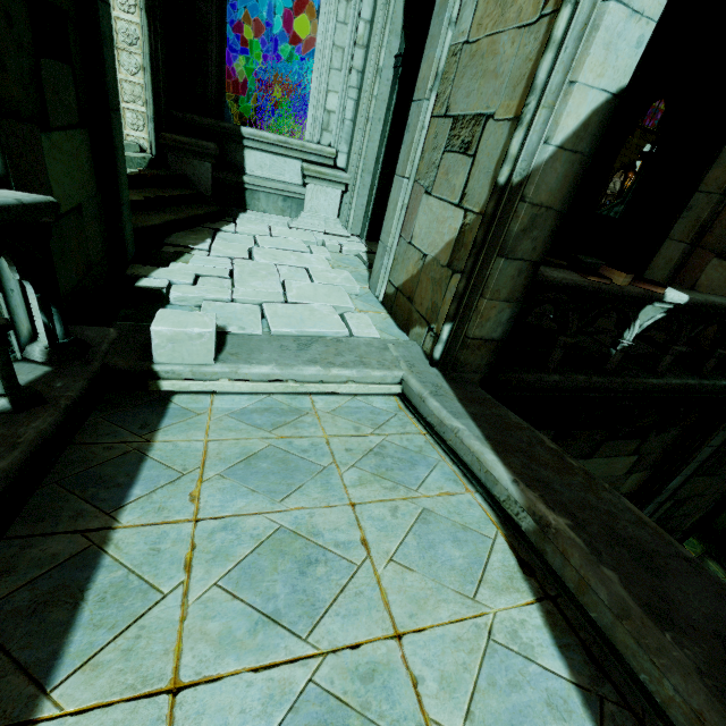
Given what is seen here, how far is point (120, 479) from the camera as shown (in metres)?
2.21

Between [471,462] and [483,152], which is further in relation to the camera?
[483,152]

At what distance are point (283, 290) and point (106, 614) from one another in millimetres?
3824

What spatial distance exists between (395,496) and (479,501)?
61 cm

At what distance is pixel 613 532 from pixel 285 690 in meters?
1.85

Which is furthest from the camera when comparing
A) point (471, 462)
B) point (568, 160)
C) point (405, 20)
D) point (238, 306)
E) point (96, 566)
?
point (405, 20)

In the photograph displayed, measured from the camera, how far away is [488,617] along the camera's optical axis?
181cm

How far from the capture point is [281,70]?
1323 centimetres

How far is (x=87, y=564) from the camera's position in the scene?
5.57 feet

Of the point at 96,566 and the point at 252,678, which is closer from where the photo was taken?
the point at 252,678

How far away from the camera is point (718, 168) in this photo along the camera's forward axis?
250 inches

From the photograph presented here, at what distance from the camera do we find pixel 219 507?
213cm

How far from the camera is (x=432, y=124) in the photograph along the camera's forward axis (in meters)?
4.31

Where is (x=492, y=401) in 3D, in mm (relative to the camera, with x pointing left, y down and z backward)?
(-1251, 366, -3496)

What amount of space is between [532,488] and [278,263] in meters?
4.77

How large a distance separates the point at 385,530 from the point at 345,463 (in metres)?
0.65

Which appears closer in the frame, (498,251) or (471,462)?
(471,462)

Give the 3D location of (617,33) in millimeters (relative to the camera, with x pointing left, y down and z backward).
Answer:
(-1761, -2278, -2510)

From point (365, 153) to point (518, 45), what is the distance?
4.97m

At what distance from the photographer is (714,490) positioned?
867 cm

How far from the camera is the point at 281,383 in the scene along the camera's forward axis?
3.32 metres

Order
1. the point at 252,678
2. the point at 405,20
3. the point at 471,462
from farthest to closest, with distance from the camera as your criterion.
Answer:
the point at 405,20, the point at 471,462, the point at 252,678

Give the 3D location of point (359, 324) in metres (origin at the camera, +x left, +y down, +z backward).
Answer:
(0.05, -0.47, -4.48)
